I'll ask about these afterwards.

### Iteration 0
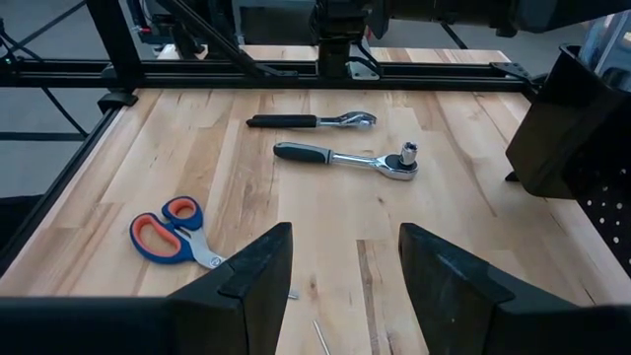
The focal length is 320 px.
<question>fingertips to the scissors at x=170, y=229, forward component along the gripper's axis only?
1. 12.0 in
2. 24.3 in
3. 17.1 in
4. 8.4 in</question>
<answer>4</answer>
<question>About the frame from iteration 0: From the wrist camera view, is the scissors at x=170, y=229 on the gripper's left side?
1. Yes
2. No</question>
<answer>1</answer>

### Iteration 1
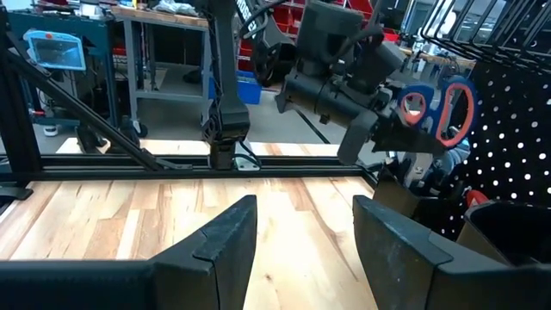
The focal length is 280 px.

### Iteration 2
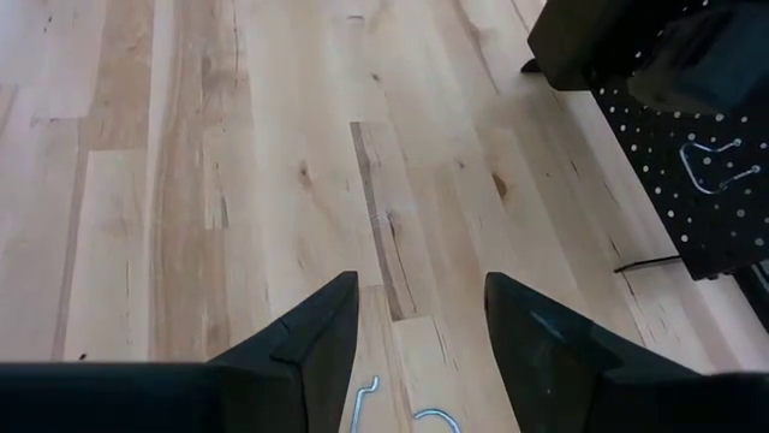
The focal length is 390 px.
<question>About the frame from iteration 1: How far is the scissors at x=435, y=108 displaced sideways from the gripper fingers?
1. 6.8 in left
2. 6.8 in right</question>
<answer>2</answer>
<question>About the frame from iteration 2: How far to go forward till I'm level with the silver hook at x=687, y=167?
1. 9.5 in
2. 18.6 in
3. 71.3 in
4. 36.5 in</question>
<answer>1</answer>
